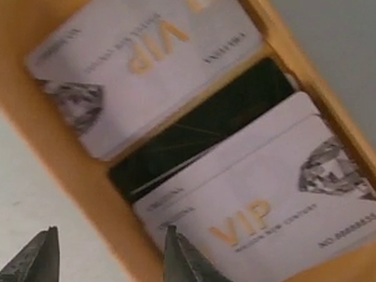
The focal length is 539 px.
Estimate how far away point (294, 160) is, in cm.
21.6
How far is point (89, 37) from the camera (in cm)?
22.3
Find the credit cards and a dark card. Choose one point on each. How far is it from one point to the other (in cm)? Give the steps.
Credit cards: at (143, 43), depth ~ 21.9 cm
Dark card: at (199, 129), depth ~ 22.6 cm
Offset in the image plane ~ 4.2 cm
Depth offset = 22.6 - 21.9 = 0.7 cm
Distance = sqrt(offset in the image plane**2 + depth offset**2) = sqrt(4.2**2 + 0.7**2) = 4.3 cm
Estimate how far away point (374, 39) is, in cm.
21.2
